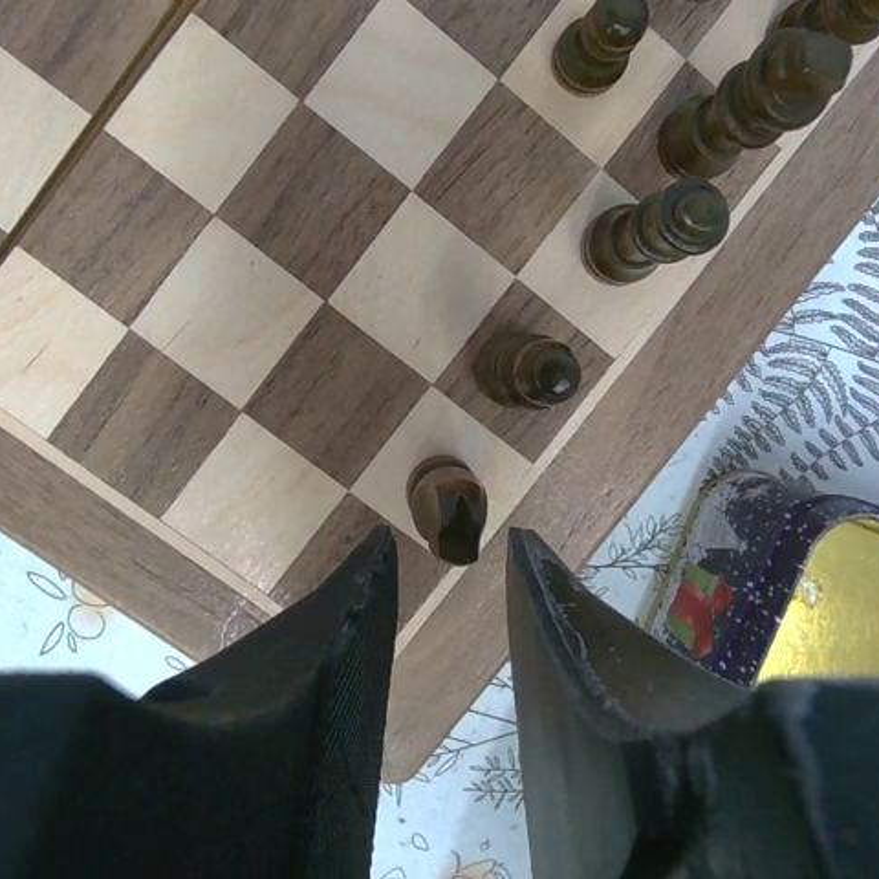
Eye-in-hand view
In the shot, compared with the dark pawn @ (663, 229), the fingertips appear lower.
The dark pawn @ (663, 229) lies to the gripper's right.
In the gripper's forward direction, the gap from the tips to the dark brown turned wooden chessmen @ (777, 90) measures 5 cm.
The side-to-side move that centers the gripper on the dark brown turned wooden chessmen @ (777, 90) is 5 cm to the right.
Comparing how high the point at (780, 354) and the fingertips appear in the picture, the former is higher.
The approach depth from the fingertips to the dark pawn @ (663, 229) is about 3 cm.
